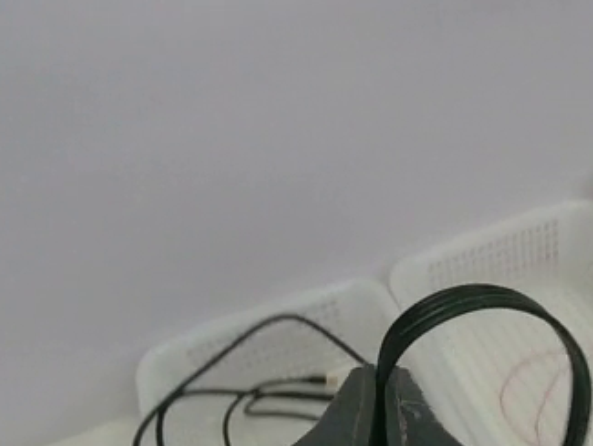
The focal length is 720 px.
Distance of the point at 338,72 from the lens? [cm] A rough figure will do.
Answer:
61 cm
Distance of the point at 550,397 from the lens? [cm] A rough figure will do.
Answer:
72 cm
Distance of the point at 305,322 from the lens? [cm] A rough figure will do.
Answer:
76 cm
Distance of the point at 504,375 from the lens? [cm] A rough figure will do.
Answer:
75 cm
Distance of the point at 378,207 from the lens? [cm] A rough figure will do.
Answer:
72 cm
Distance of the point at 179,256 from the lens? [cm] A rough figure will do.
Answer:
68 cm
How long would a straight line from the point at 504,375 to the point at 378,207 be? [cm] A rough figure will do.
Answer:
23 cm
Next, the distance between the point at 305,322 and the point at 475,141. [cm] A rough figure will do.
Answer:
26 cm
